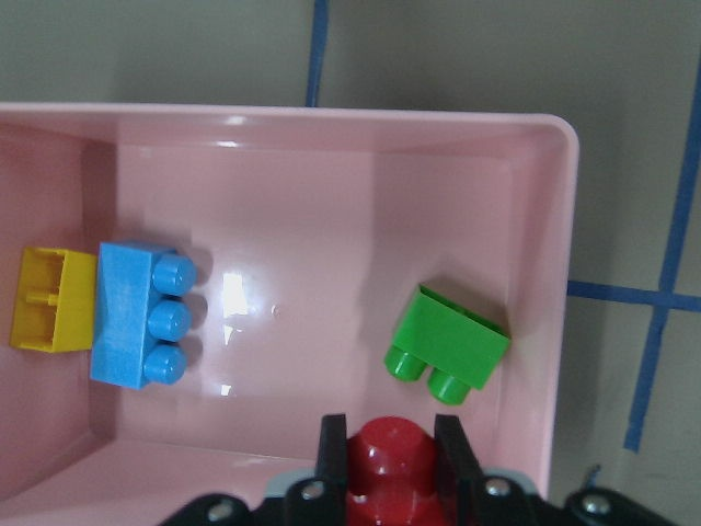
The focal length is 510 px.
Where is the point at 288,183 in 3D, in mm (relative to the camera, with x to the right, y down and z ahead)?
(-43, -54, 345)

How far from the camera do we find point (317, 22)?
33.2 centimetres

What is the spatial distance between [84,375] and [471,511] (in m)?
0.356

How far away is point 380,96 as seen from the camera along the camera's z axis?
0.333 meters

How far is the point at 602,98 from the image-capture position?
0.316 meters

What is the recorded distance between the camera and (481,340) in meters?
0.307

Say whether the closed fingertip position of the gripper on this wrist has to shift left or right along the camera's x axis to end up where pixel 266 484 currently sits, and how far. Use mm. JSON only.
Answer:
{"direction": "left", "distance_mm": 70}

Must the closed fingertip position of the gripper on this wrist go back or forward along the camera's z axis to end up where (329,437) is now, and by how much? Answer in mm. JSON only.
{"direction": "back", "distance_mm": 18}

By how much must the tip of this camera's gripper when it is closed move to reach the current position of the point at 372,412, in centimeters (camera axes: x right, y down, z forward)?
(0.2, 4.8, 19.8)

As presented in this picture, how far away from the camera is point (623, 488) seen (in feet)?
1.132

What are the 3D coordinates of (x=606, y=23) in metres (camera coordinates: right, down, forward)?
(0.155, -0.146, 0.310)

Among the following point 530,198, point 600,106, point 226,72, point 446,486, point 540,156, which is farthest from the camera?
point 226,72

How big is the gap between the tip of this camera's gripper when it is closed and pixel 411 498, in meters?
0.023

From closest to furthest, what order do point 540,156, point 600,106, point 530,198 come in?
1. point 540,156
2. point 530,198
3. point 600,106

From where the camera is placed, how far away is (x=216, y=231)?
35.6cm

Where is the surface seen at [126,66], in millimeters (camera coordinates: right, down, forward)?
(-156, -136, 351)

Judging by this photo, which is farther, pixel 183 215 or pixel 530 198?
pixel 183 215

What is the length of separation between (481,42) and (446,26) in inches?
0.95

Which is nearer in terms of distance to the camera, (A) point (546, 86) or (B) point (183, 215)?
(A) point (546, 86)

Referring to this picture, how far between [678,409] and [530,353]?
5.46 inches

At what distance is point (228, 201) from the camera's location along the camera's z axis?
0.352m

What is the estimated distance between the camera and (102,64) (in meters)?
0.353

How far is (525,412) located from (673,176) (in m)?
0.175

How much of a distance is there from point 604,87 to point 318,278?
21.9cm

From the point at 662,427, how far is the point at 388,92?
0.939 feet

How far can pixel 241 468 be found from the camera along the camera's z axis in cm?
36.0

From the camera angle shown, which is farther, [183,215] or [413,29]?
[183,215]
